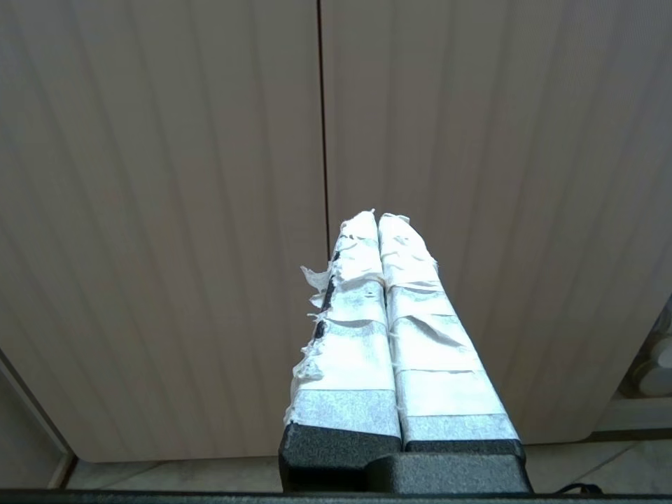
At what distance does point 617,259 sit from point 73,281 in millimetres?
615

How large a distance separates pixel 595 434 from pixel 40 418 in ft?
3.095

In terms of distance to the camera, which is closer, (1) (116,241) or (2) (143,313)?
(1) (116,241)

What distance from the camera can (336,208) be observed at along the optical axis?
45.9 cm

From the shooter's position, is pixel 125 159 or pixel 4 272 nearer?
pixel 125 159

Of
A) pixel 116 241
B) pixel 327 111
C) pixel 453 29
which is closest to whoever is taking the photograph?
pixel 453 29

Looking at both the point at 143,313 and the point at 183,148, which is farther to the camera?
the point at 143,313

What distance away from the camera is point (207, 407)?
25.96 inches

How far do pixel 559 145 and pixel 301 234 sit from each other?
10.37 inches

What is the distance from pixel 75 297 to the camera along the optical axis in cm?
52.3

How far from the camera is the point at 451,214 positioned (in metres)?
0.469

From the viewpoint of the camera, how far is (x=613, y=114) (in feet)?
1.342

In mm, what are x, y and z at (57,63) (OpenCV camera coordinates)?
(-225, -152, 368)

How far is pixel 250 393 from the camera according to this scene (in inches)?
25.23

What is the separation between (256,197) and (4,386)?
520mm

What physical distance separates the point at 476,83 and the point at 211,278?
334mm

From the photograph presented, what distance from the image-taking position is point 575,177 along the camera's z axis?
0.448 meters

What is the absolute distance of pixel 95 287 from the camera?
51.4 cm

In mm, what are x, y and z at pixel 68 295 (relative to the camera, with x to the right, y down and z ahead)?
(-307, 49, 521)

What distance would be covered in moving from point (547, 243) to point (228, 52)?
374 millimetres

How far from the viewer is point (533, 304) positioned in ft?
1.823

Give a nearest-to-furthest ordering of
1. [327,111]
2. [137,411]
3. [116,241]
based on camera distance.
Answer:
[327,111]
[116,241]
[137,411]

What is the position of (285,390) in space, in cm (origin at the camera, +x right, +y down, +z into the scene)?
(-7.2, 19.7, 64.3)
